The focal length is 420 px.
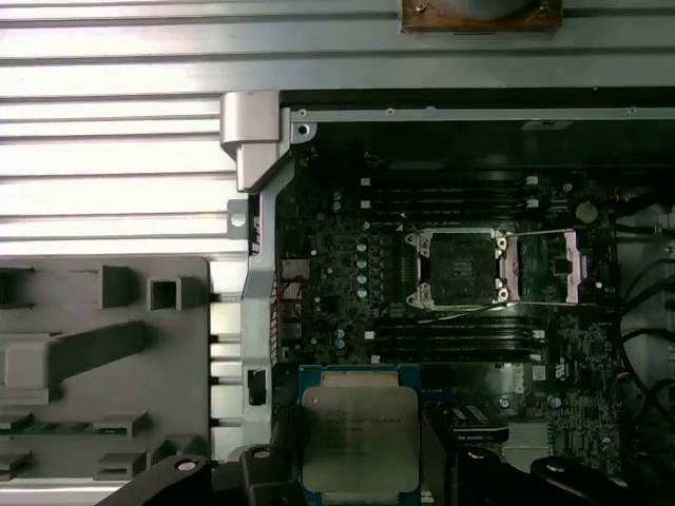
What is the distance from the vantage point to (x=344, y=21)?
41.5 cm

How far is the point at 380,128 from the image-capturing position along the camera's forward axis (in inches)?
9.93

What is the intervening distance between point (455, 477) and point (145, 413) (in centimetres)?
36.5

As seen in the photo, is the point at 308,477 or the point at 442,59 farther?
the point at 442,59

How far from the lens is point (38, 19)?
421mm

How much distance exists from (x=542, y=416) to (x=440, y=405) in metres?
0.103

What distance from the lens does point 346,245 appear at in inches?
15.05

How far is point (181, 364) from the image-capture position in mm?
396

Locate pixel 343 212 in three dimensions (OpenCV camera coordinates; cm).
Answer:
(0.7, -4.1, 38.3)

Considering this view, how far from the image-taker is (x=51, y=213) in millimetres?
412

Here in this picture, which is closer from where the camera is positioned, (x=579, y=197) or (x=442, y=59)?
(x=579, y=197)

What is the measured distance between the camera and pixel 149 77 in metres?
0.416

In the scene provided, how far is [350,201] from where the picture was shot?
0.383m

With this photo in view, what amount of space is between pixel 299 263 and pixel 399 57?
0.759 ft

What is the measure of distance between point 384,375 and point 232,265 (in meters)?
0.275

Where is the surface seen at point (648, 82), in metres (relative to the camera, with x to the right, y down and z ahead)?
(0.308, -0.172, 0.407)

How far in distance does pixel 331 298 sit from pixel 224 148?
17.8cm

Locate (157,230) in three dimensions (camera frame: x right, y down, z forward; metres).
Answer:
(-0.174, -0.026, 0.409)

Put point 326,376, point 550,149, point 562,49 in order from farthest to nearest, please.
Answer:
point 562,49 → point 550,149 → point 326,376

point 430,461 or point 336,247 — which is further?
point 336,247

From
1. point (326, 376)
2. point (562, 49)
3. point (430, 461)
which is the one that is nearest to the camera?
point (430, 461)

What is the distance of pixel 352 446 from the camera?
0.150 meters

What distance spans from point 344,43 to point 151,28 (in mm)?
196
